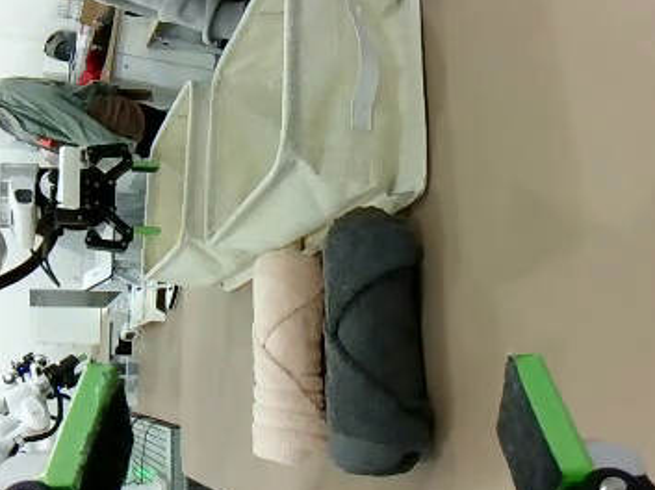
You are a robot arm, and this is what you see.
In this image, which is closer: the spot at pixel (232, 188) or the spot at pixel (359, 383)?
The spot at pixel (359, 383).
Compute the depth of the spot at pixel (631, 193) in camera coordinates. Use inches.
13.9 in.
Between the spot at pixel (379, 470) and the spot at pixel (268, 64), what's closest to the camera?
The spot at pixel (379, 470).
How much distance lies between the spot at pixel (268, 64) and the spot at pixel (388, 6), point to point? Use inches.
8.0 in.
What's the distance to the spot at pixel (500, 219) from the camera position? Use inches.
18.3 in.
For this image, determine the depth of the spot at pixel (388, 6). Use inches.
23.4 in.
